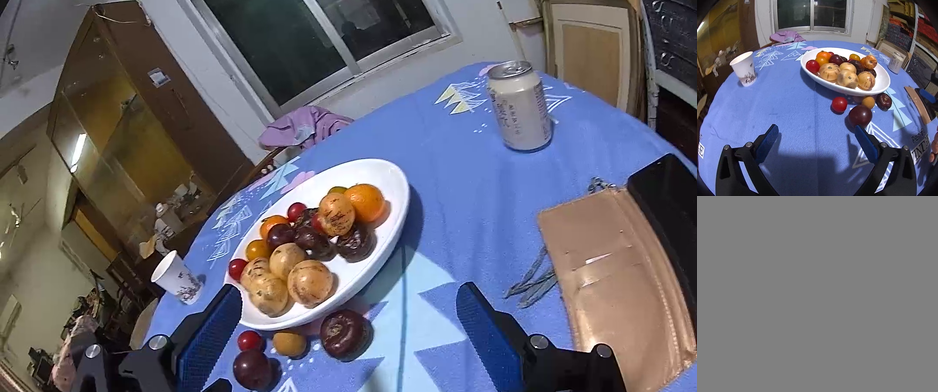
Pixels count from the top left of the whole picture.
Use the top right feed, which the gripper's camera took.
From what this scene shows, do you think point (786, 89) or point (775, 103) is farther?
point (786, 89)

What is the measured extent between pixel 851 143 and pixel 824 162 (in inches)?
1.95

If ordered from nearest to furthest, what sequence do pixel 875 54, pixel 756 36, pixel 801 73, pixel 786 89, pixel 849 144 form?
pixel 849 144
pixel 786 89
pixel 801 73
pixel 875 54
pixel 756 36

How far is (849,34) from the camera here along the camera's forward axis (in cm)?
111.4

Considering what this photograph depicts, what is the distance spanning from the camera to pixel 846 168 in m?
0.10

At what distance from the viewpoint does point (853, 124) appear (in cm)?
12.8

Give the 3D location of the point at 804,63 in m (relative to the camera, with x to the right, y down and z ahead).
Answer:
(-0.030, -0.088, 0.215)

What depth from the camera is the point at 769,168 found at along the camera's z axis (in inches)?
3.58

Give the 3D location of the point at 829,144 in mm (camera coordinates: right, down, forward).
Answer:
(20, 65, 123)

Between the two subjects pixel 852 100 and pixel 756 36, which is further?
pixel 756 36

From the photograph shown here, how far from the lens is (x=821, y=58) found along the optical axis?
0.701 ft

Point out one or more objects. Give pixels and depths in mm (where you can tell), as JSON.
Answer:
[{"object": "paper cup", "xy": [744, 70], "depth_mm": 176}, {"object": "big dark plum", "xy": [860, 116], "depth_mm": 121}, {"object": "wrinkled dark fruit", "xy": [883, 99], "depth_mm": 159}, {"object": "white oval plate", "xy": [883, 84], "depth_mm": 189}, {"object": "drink can", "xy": [895, 65]}, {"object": "small orange fruit", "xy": [868, 102], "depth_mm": 149}]

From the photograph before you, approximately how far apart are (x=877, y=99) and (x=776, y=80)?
24.8 cm

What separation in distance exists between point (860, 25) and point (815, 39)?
0.75 meters

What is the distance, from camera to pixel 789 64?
283 millimetres

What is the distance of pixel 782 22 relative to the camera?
974 millimetres

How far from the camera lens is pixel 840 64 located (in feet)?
0.72

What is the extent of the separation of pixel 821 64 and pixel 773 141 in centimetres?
19.0
